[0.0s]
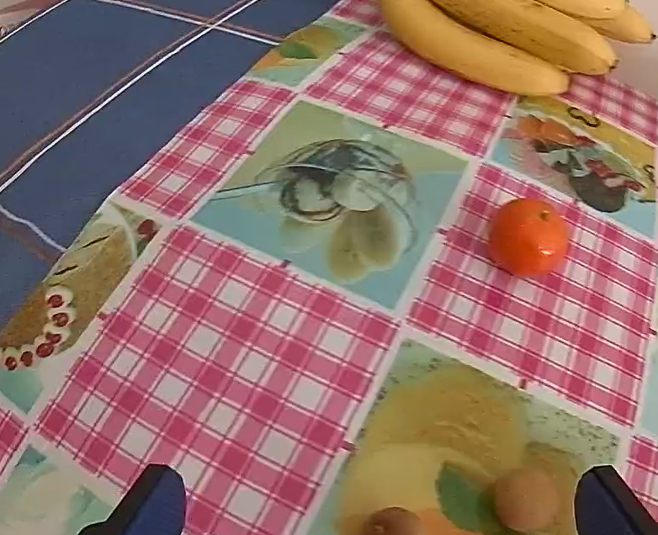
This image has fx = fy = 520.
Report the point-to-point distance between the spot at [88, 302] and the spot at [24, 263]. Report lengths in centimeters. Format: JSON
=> {"answer_cm": 5.2}
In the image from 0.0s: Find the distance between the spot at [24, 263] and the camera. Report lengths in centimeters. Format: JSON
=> {"answer_cm": 24.1}
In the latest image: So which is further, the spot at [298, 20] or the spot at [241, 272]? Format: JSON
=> {"answer": "spot at [298, 20]"}
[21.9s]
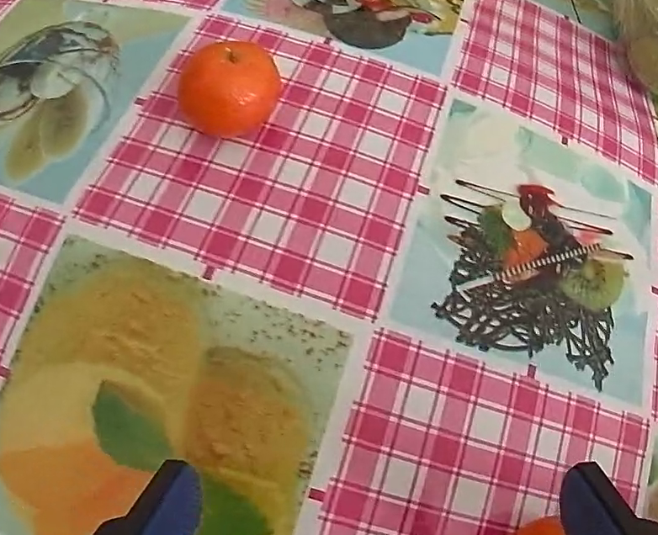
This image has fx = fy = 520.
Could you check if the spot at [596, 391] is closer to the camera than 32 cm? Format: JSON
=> {"answer": true}
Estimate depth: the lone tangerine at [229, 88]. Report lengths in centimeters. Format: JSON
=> {"answer_cm": 17.9}
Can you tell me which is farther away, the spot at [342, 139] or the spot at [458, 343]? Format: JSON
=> {"answer": "spot at [342, 139]"}
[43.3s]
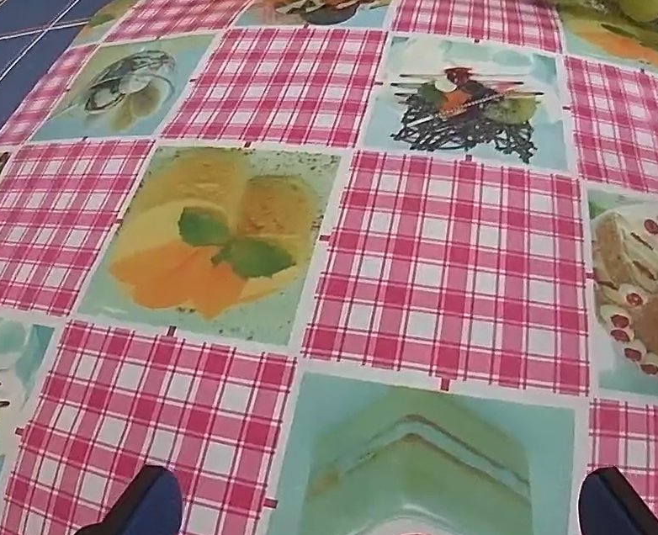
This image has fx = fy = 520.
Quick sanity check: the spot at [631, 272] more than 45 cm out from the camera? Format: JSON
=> {"answer": false}
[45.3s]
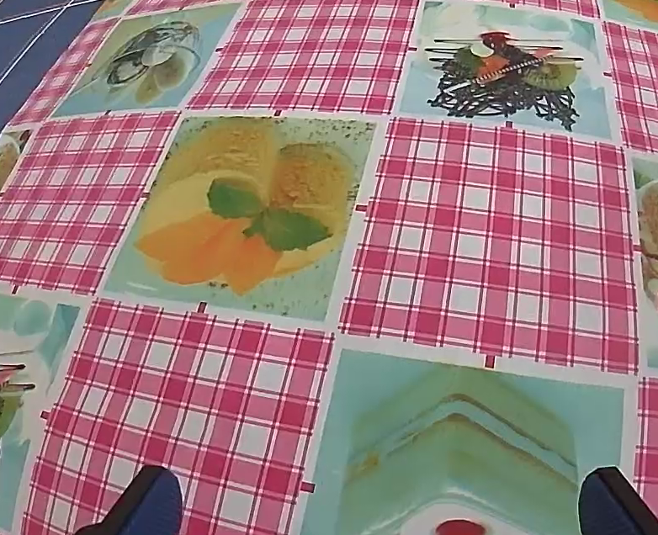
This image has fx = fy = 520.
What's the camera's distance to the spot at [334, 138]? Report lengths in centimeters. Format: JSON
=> {"answer_cm": 26.0}
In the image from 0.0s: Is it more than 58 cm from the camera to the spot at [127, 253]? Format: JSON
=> {"answer": false}
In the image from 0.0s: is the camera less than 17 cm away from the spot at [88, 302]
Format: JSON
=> {"answer": false}
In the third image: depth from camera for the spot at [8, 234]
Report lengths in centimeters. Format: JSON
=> {"answer_cm": 28.0}
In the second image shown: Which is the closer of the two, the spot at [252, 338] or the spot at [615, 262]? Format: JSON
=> {"answer": "spot at [252, 338]"}
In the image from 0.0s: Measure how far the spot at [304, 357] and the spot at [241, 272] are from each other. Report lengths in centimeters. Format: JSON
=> {"answer_cm": 5.2}
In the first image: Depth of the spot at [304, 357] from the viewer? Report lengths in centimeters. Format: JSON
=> {"answer_cm": 21.9}
